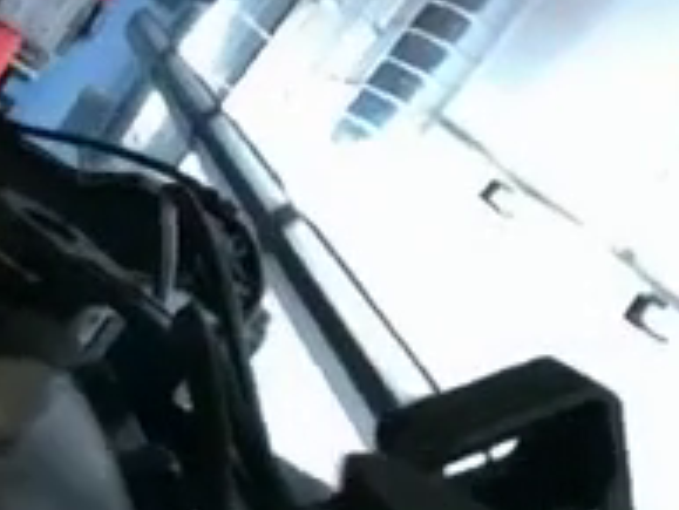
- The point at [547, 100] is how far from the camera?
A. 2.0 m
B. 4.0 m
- B.
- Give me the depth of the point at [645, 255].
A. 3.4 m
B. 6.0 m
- A.
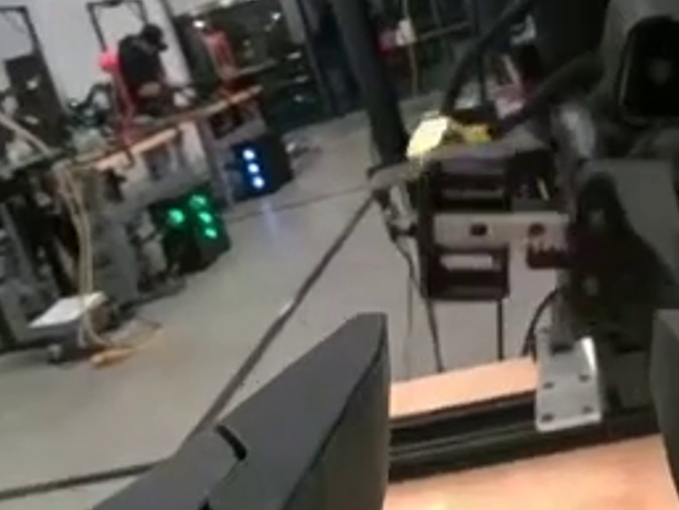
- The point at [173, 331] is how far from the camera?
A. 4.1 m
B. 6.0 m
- A.
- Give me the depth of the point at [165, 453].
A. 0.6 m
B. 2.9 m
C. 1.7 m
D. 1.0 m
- B.
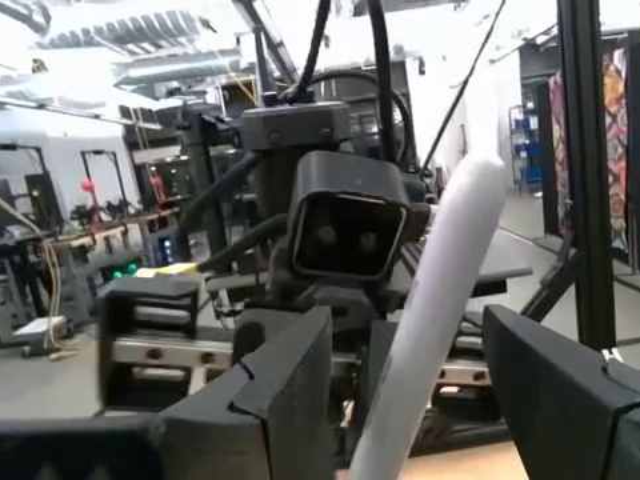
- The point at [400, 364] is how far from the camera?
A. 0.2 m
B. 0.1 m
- B.
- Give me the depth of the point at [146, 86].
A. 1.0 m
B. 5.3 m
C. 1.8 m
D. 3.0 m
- B.
